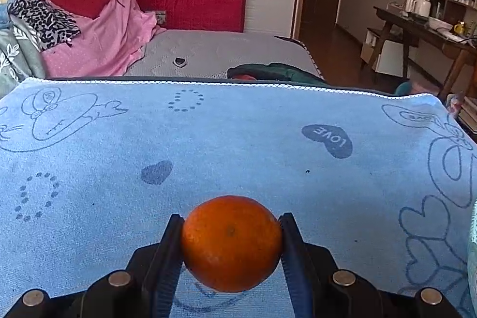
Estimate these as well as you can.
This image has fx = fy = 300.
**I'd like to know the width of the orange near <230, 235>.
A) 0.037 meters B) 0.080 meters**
A) 0.037 meters

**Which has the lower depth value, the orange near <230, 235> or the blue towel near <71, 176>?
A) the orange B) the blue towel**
A) the orange

